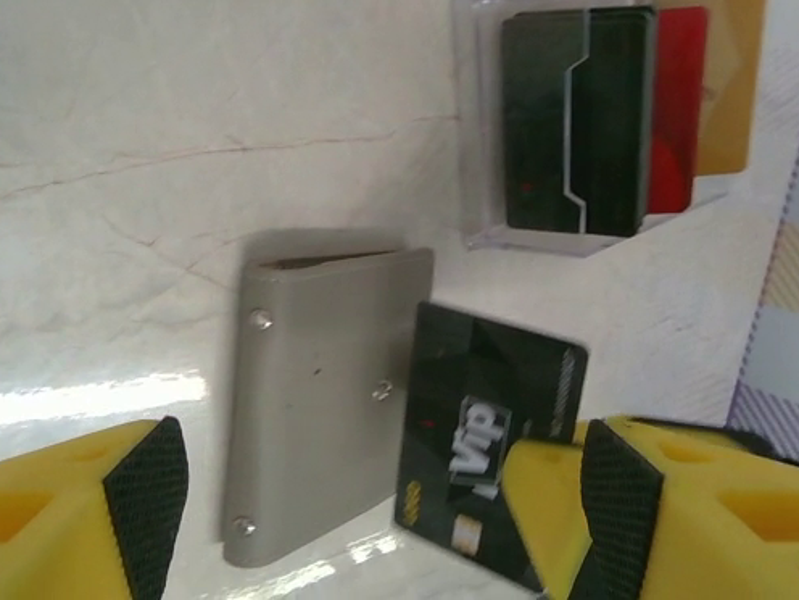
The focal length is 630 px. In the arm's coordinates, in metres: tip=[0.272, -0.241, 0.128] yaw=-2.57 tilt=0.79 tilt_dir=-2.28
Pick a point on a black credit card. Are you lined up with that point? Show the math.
Black credit card: at (495, 428)
Going straight down, the gripper lands at: (95, 276)
Error right in the picture: about 0.089 m
Error up in the picture: about -0.055 m
Picture right, in the arm's axes = (cos(yaw), sin(yaw)) = (cos(-2.57), sin(-2.57)) = (-0.841, -0.541)
Picture up, in the arm's axes = (-sin(yaw), cos(yaw)) = (0.541, -0.841)
Move = error right * picture right + error up * picture up = 0.089 * (-0.841, -0.541) + (-0.055) * (0.541, -0.841) = (-0.105, -0.002) m
New position = tip + move = (0.272, -0.241) + (-0.105, -0.002) = (0.167, -0.243) m
Distance to move = sqrt((-0.105)^2 + (-0.002)^2) = 0.105 m
Lined up (within 0.02 m)? 0.105 >= 0.02, so no
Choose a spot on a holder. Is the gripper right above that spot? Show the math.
Holder: at (316, 391)
Going straight down, the gripper lands at: (95, 276)
Error right in the picture: about 0.060 m
Error up in the picture: about -0.052 m
Picture right, in the arm's axes = (cos(yaw), sin(yaw)) = (cos(-2.57), sin(-2.57)) = (-0.841, -0.541)
Picture up, in the arm's axes = (-sin(yaw), cos(yaw)) = (0.541, -0.841)
Move = error right * picture right + error up * picture up = 0.060 * (-0.841, -0.541) + (-0.052) * (0.541, -0.841) = (-0.079, 0.011) m
New position = tip + move = (0.272, -0.241) + (-0.079, 0.011) = (0.193, -0.230) m
Distance to move = sqrt((-0.079)^2 + 0.011^2) = 0.080 m
Lined up (within 0.02 m)? 0.080 >= 0.02, so no
